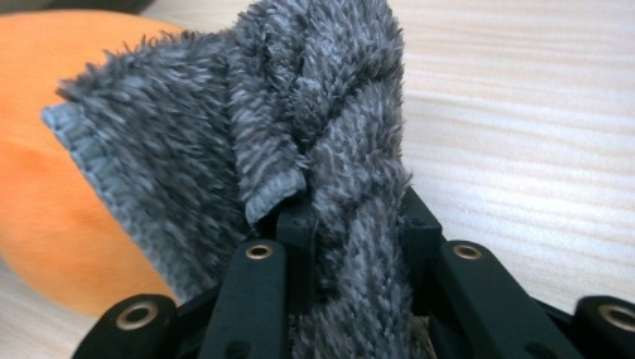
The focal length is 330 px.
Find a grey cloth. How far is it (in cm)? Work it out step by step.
Position in the image: (300, 127)
Edge pixels: (101, 197), (407, 174)
Size in pixels = √((407 - 101)² + (197 - 174)²) = 307 px
True size ≈ 7.6 cm
Depth = focal length · true size / size in pixels = 330 · 7.6 / 307 = 8.2 cm
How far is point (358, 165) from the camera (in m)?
0.080
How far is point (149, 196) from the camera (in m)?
0.082
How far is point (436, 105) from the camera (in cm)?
18.6
